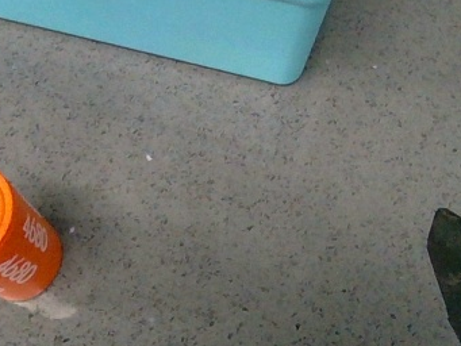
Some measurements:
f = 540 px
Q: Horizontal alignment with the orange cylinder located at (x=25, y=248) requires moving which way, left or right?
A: Horizontally, the orange cylinder located at (x=25, y=248) is offset from the gripper to the left.
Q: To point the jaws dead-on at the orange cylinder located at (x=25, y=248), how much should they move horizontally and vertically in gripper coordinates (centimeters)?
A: The alignment correction needed for the orange cylinder located at (x=25, y=248) in the gripper's own frame is 6.4 cm to the left and 10.2 cm down.
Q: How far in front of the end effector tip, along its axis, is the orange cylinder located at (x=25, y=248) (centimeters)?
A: Ignoring sideways offset, the orange cylinder located at (x=25, y=248) is ahead of the fingertips along the approach axis by 9.5 cm.
